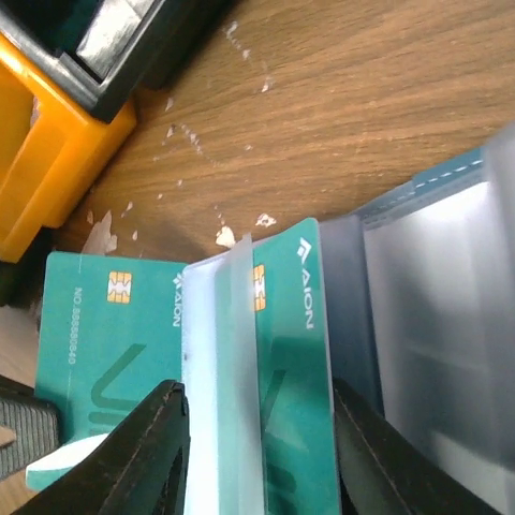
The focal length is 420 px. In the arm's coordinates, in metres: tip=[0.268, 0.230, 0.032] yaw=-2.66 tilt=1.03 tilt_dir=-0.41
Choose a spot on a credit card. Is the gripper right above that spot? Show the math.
Credit card: at (292, 354)
Where the gripper would land: (256, 403)
Error right in the image ≈ 0.013 m
Error up in the image ≈ 0.010 m
Image right, in the arm's axes = (cos(yaw), sin(yaw)) = (cos(-2.66), sin(-2.66)) = (-0.886, -0.463)
Image up, in the arm's axes = (-sin(yaw), cos(yaw)) = (0.463, -0.886)
Move = error right * image right + error up * image up = 0.013 * (-0.886, -0.463) + 0.010 * (0.463, -0.886) = (-0.007, -0.015) m
Target = tip + move = (0.268, 0.230) + (-0.007, -0.015) = (0.261, 0.215) m
Distance to move = sqrt((-0.007)^2 + (-0.015)^2) = 0.017 m
Lined up (within 0.02 m)? 0.017 < 0.02, so yes
